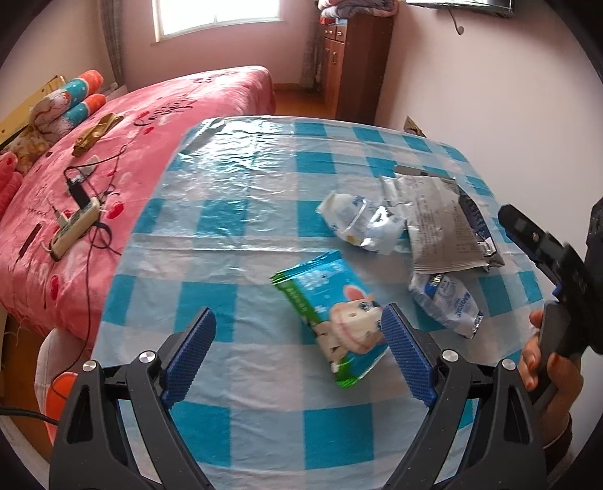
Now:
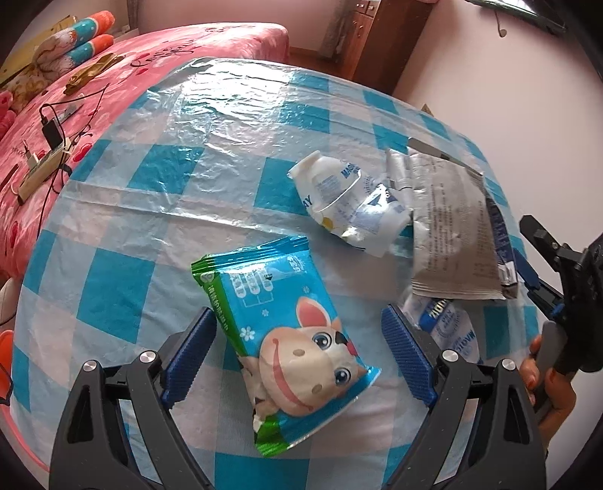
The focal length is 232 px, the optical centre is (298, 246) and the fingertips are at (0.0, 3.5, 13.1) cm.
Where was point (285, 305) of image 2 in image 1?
[338, 290]
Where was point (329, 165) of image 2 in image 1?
[343, 199]
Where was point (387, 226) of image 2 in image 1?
[390, 233]
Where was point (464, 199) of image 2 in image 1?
[441, 202]
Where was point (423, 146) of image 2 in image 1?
[406, 169]
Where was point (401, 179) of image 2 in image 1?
[394, 198]
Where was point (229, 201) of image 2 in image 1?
[281, 235]
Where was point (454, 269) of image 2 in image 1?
[442, 252]
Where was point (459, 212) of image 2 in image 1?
[438, 212]
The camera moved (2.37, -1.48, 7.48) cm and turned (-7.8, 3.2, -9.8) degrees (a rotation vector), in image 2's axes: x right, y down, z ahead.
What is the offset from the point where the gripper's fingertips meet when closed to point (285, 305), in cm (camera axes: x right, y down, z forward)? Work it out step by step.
Match in image 1: (338, 290)
Lens distortion: small
Without the rotation = (338, 290) rotated by (7.8, -3.2, 9.8) degrees = (319, 263)
Parallax in y = 263 − 305 = -42 px
Pixels from centre = 263 − 246 = 17 px
Depth = (focal length × move down − pixels from centre × move ahead) / parallax = (232 × (-1.48) − 17 × 7.48) / (-42) = (-343.36 − 127.16) / (-42) = -470.52 / (-42) = 11.2 cm
Right of the camera = (x − centre x) × depth / focal length = (285 − 298) × 11.2 / 232 = -0.6 cm
Down from the camera = (y − centre y) × depth / focal length = (305 − 246) × 11.2 / 232 = 2.8 cm
Offset = (right, down, depth) − fingertips = (-0.6, 2.8, 11.2) − (0.0, 3.5, 13.1) = (-0.6, -0.7, -1.9) cm
Would the fingertips close on that exact spot? maybe
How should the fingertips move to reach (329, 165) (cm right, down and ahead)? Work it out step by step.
Match in image 1: (343, 199)
Lens distortion: too large to triangulate
Depth ≈ 16.6 cm
Right of the camera ≈ 2.3 cm
Down from the camera ≈ -6.1 cm
Offset = (right, down, depth) − fingertips = (2.3, -6.1, 16.6) − (0.0, 3.5, 13.1) = (2.3, -9.6, 3.5) cm
Would the fingertips close on that exact spot? no
